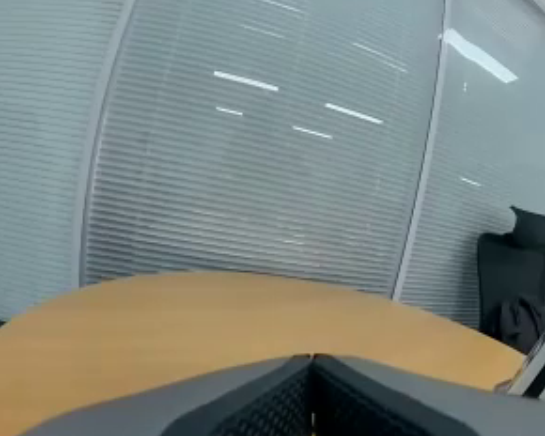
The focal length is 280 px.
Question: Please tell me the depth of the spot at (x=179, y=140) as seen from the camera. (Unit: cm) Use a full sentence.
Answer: The spot at (x=179, y=140) sits 79.7 centimeters from the camera.

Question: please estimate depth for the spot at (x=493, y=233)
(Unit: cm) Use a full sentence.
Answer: In camera coordinates, the spot at (x=493, y=233) has a depth of 94.8 centimeters.

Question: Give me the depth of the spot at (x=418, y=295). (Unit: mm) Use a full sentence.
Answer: From the lens, the spot at (x=418, y=295) is about 987 millimeters away.

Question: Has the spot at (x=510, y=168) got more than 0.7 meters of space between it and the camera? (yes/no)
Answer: Yes.

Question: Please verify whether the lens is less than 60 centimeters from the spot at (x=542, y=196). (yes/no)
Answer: No.

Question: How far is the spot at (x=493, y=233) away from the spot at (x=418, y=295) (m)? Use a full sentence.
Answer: The distance separating the spot at (x=493, y=233) and the spot at (x=418, y=295) is roughly 0.413 meters.

